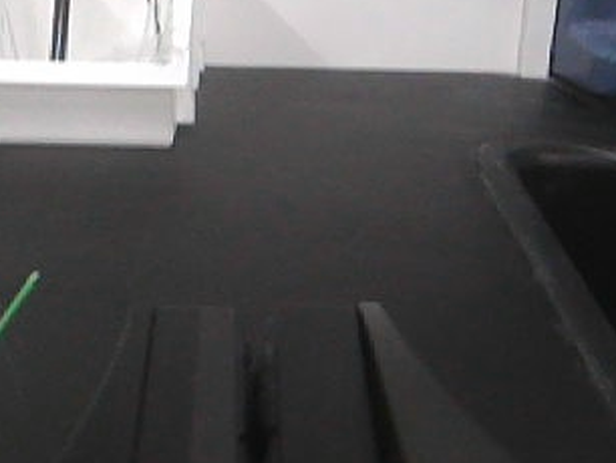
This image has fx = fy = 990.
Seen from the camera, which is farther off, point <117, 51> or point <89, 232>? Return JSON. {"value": "point <117, 51>"}
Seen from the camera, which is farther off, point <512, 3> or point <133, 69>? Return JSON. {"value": "point <512, 3>"}
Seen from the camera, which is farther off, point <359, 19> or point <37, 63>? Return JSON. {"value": "point <359, 19>"}
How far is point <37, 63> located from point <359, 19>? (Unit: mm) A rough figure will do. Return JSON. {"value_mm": 333}
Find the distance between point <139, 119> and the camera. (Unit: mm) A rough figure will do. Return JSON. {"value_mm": 696}
